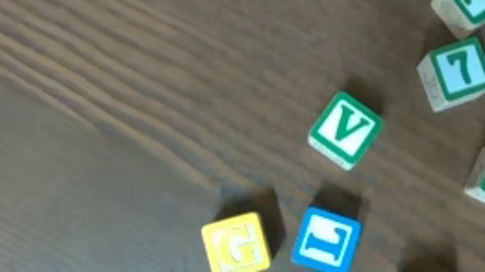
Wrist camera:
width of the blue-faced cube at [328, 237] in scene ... 3 cm.
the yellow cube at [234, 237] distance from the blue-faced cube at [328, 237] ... 5 cm.
